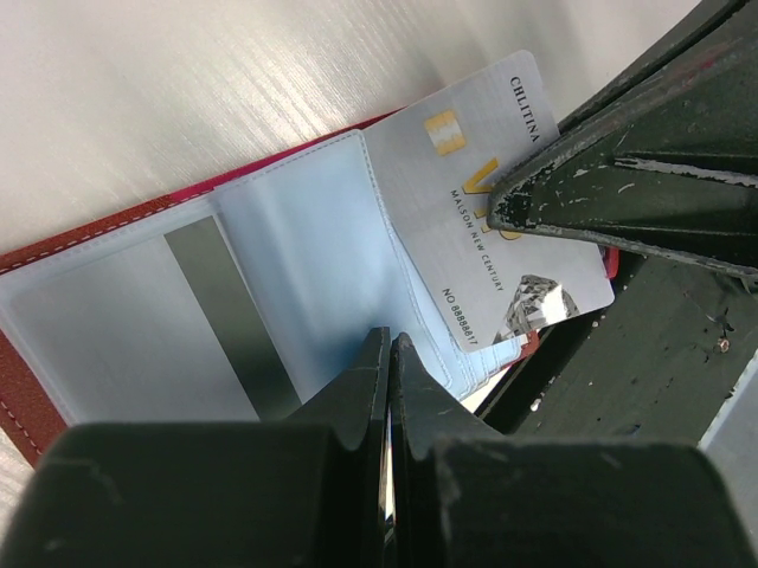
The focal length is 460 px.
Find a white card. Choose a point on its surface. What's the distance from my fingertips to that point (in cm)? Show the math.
Where the fingertips would meet: pixel (388, 344), depth: about 14.9 cm
White card: pixel (499, 289), depth: about 15.0 cm
Ahead = object depth - fingertip depth = 15.0 - 14.9 = 0.1 cm
Right of the fingertips: about 3.6 cm
Down from the fingertips: about -1.8 cm
Distance = sqrt(ahead^2 + right^2 + down^2) = sqrt(0.1^2 + 3.6^2 + (-1.8)^2) = 4.0 cm
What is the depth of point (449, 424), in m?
0.078
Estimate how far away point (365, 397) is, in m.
0.091
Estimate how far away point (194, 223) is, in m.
0.121
